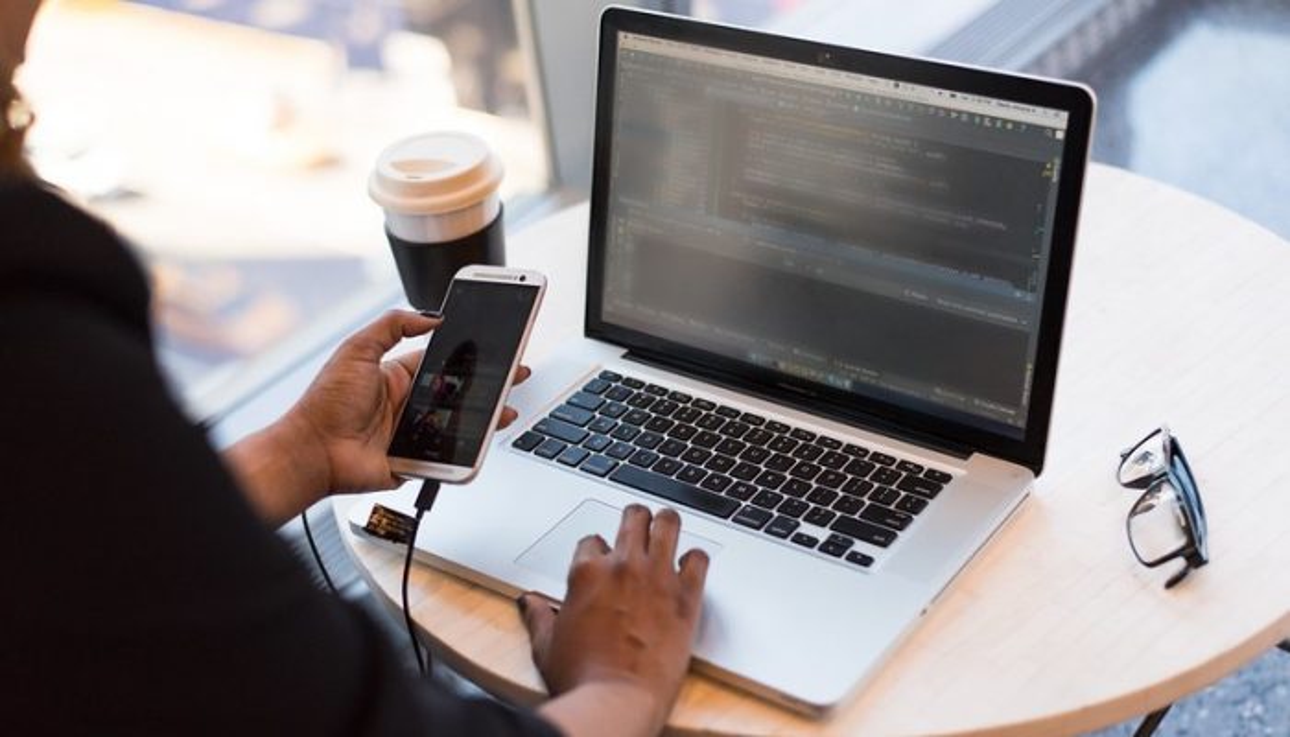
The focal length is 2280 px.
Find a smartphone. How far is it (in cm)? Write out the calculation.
Location: (465, 374)
Endpoints: (421, 478), (511, 269)
Size in the image = sqrt((511 - 421)^2 + (478 - 269)^2) = 228 px
Actual size: about 14.3 cm
Distance from the camera = focal length * actual size / size in the image = 2280 * 14.3 / 228 = 143.0 cm
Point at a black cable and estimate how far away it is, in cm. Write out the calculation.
Location: (408, 566)
Endpoints: (421, 673), (426, 479)
Size in the image = sqrt((426 - 421)^2 + (673 - 479)^2) = 194 px
Actual size: about 11.9 cm
Distance from the camera = focal length * actual size / size in the image = 2280 * 11.9 / 194 = 139.9 cm
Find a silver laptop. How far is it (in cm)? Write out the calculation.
Location: (793, 341)
Endpoints: (699, 667), (926, 65)
Size in the image = sqrt((926 - 699)^2 + (667 - 65)^2) = 643 px
Actual size: about 40.1 cm
Distance from the camera = focal length * actual size / size in the image = 2280 * 40.1 / 643 = 142.2 cm
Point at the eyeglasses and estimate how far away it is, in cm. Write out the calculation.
Location: (1163, 505)
Endpoints: (1149, 435), (1180, 581)
Size in the image = sqrt((1180 - 1149)^2 + (581 - 435)^2) = 149 px
Actual size: about 9.0 cm
Distance from the camera = focal length * actual size / size in the image = 2280 * 9.0 / 149 = 137.7 cm
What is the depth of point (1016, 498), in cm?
138.5
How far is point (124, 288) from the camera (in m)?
1.010
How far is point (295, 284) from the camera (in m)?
2.180
